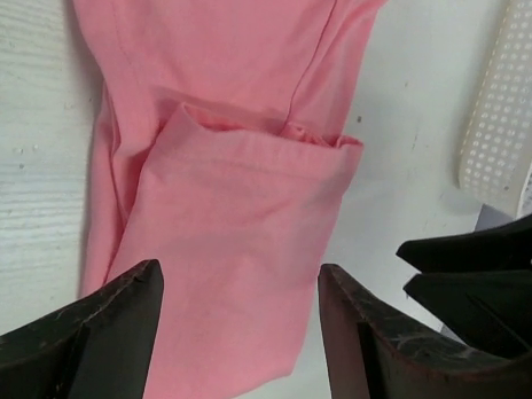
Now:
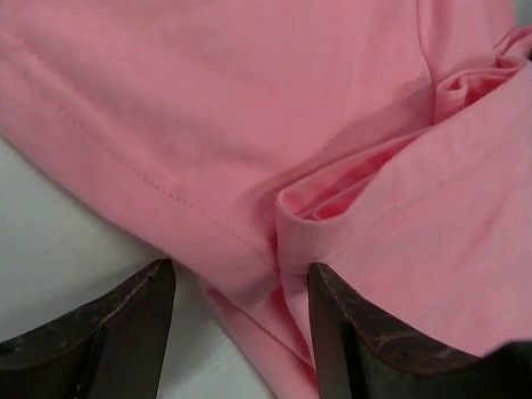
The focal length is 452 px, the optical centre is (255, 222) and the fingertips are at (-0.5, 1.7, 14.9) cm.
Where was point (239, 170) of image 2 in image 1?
[166, 73]
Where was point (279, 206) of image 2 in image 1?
[180, 107]
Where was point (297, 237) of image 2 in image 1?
[180, 129]
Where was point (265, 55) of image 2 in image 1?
[220, 28]
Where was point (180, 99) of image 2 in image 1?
[167, 8]
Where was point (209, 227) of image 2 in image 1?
[134, 87]
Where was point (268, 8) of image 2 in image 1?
[237, 8]
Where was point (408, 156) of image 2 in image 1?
[255, 137]
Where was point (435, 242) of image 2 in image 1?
[233, 202]
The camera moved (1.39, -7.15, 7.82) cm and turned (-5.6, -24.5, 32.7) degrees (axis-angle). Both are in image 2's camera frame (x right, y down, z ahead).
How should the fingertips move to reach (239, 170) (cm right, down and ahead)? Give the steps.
In image 1: (166, 73)
Lens distortion: small
Without the rotation = (166, 73) rotated by (5.6, 24.5, -32.7) degrees = (272, 48)
Shift in y = 48 - 170 = -122 px
Pixels from centre = 48 - 222 = -174 px
Depth = (focal length * move down - pixels from centre * move ahead) / shift = (452 * (-7.15) - (-174) * 7.82) / (-122) = (-3231.8 - (-1360.68)) / (-122) = -1871.12 / (-122) = 15.3 cm
Right of the camera = (x - centre x) * depth / focal length = (239 - 255) * 15.3 / 452 = -0.5 cm
Down from the camera = (y - centre y) * depth / focal length = (170 - 222) * 15.3 / 452 = -1.8 cm
Offset = (right, down, depth) - fingertips = (-0.5, -1.8, 15.3) - (-0.5, 1.7, 14.9) = (0.0, -3.5, 0.4) cm
Between the fingers? no
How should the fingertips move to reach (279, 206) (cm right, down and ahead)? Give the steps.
In image 1: (180, 107)
Lens distortion: small
Without the rotation = (180, 107) rotated by (5.6, 24.5, -32.7) degrees = (302, 67)
Shift in y = 67 - 206 = -139 px
Pixels from centre = 67 - 222 = -155 px
Depth = (focal length * move down - pixels from centre * move ahead) / shift = (452 * (-7.15) - (-155) * 7.82) / (-139) = (-3231.8 - (-1212.1)) / (-139) = -2019.7 / (-139) = 14.5 cm
Right of the camera = (x - centre x) * depth / focal length = (279 - 255) * 14.5 / 452 = 0.8 cm
Down from the camera = (y - centre y) * depth / focal length = (206 - 222) * 14.5 / 452 = -0.5 cm
Offset = (right, down, depth) - fingertips = (0.8, -0.5, 14.5) - (-0.5, 1.7, 14.9) = (1.3, -2.2, -0.4) cm
Between the fingers? maybe
